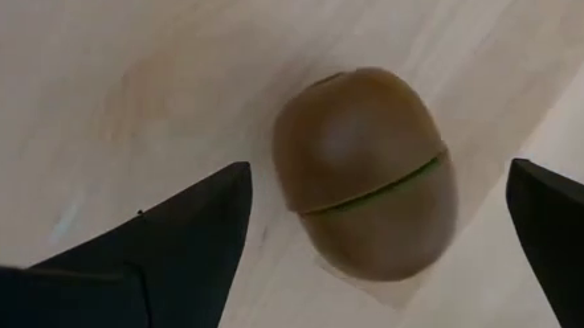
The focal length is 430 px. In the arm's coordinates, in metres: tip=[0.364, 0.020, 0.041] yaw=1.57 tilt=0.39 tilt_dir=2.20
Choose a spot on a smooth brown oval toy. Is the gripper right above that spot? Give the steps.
Smooth brown oval toy: pixel (359, 150)
Spot straight below the gripper: (371, 175)
Error right in the picture ≈ -0.002 m
Error up in the picture ≈ 0.007 m
Picture right, in the arm's axes = (cos(yaw), sin(yaw)) = (cos(1.57), sin(1.57)) = (0.001, 1.000)
Picture up, in the arm's axes = (-sin(yaw), cos(yaw)) = (-1.000, 0.001)
Move = error right × picture right + error up × picture up = -0.002 × (0.001, 1.000) + 0.007 × (-1.000, 0.001) = (-0.007, -0.002) m
Goal = tip + move = (0.364, 0.020) + (-0.007, -0.002) = (0.357, 0.018) m
Length of the move = √((-0.007)² + (-0.002)²) = 0.007 m
Lined up (within 0.02 m)? 0.007 < 0.02, so yes
